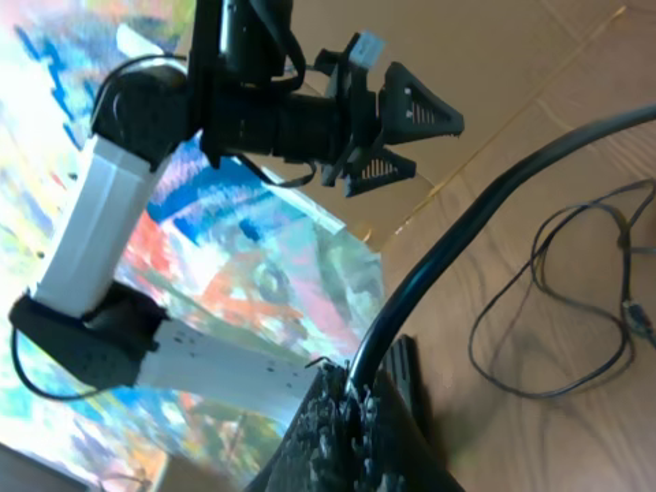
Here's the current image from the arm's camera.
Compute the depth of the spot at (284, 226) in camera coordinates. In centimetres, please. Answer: Approximately 107.3cm
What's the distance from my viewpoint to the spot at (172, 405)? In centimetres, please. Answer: Approximately 140.7cm
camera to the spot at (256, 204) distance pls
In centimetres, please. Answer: Approximately 105.1cm
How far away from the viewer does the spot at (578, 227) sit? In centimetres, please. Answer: Approximately 55.7cm
